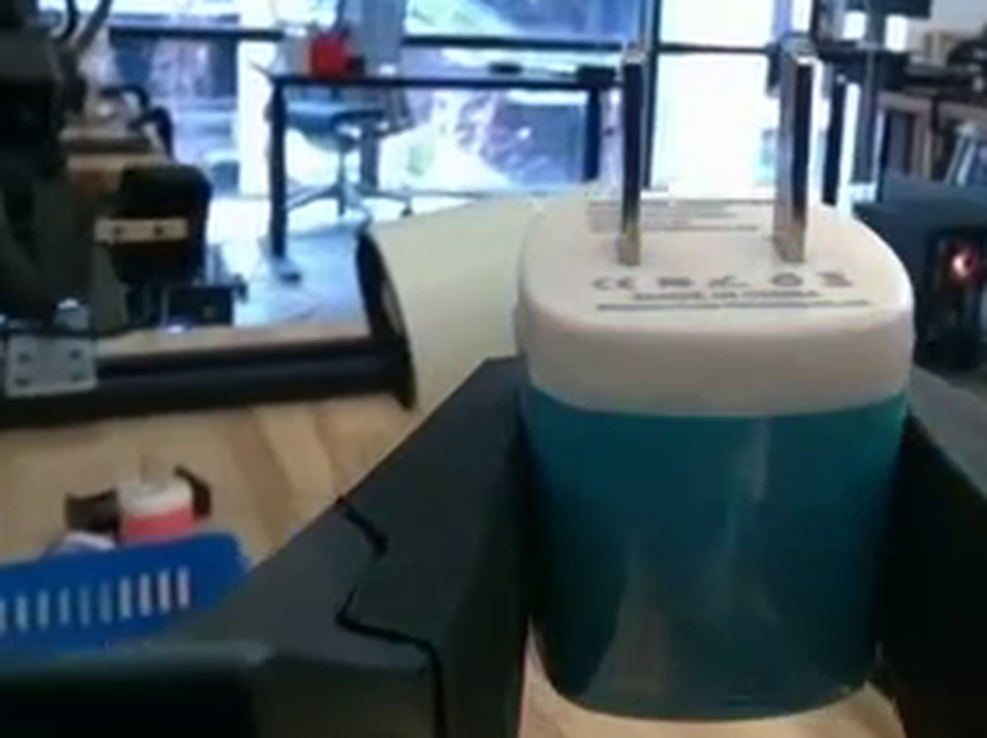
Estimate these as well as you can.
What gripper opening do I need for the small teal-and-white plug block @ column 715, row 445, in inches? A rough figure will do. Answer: 1 inch
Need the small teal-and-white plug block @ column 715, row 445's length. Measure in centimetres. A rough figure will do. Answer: 4 centimetres
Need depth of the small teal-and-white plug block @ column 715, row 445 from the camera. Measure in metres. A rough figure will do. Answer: 0.08 metres
